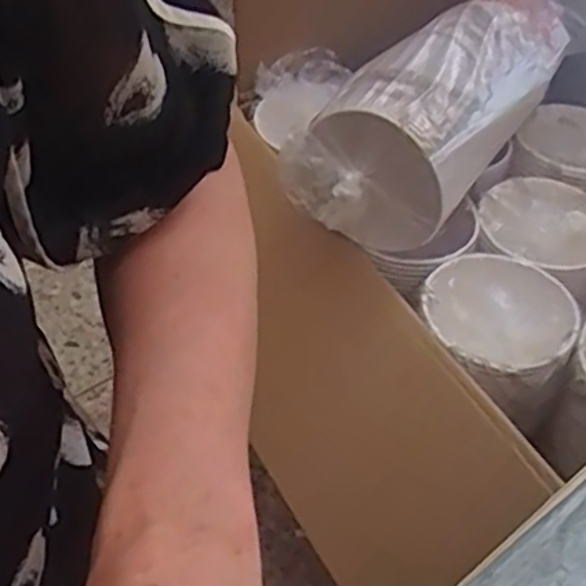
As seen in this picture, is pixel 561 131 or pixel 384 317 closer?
pixel 384 317

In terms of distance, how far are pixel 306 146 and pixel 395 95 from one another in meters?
0.10

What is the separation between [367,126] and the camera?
2.414ft

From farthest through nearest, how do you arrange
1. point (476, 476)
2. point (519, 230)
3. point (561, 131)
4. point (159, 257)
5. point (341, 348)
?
point (561, 131) → point (519, 230) → point (341, 348) → point (476, 476) → point (159, 257)

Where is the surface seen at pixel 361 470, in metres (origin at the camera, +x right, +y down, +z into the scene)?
(0.070, 0.179, 0.771)

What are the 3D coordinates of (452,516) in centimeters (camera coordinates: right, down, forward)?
(15.1, 21.1, 72.1)

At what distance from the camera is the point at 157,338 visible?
12.35 inches

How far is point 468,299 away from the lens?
32.45 inches

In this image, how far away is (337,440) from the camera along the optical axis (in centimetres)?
78.4

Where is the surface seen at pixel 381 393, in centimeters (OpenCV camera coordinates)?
(8.8, 10.1, 76.7)

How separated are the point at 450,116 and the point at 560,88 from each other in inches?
16.32

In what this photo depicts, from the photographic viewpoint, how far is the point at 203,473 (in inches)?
10.78

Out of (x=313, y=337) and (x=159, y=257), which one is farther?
(x=313, y=337)

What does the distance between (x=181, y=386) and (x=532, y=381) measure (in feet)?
1.81

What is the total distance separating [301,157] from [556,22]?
34.5cm

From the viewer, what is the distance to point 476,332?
81.5 centimetres

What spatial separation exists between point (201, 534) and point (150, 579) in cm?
2.4

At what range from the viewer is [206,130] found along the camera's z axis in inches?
14.36

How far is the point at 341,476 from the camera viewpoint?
780mm

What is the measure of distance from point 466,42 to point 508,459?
17.56 inches

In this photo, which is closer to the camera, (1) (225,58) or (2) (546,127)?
(1) (225,58)

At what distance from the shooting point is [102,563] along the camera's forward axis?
24.8cm

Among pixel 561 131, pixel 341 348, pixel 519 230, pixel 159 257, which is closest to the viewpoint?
pixel 159 257
